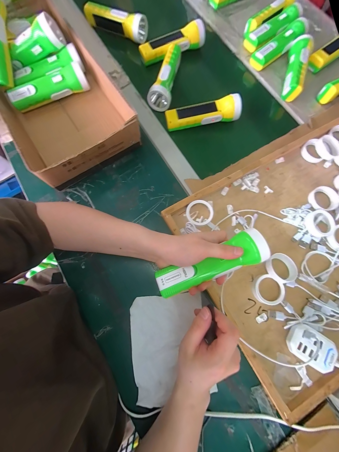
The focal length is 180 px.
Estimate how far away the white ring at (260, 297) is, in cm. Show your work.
Edges: (252, 289), (285, 289)
Real size: about 6.0 cm
Size in pixels = 285 - 252 = 33 px
Distance = focal length * real size / size in pixels = 180 * 6.0 / 33 = 32.7 cm
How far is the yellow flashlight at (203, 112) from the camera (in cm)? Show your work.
Edges: (166, 120), (242, 105)
Real size: about 17.8 cm
Size in pixels = sqrt((242 - 166)^2 + (120 - 105)^2) = 77 px
Distance = focal length * real size / size in pixels = 180 * 17.8 / 77 = 41.6 cm
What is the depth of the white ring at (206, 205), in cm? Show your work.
Edges: (185, 213), (214, 213)
Real size: about 5.8 cm
Size in pixels = 214 - 185 = 29 px
Distance = focal length * real size / size in pixels = 180 * 5.8 / 29 = 36.0 cm
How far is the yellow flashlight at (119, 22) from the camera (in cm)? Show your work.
Edges: (83, 7), (148, 31)
Real size: about 18.1 cm
Size in pixels = sqrt((148 - 83)^2 + (31 - 7)^2) = 69 px
Distance = focal length * real size / size in pixels = 180 * 18.1 / 69 = 47.2 cm
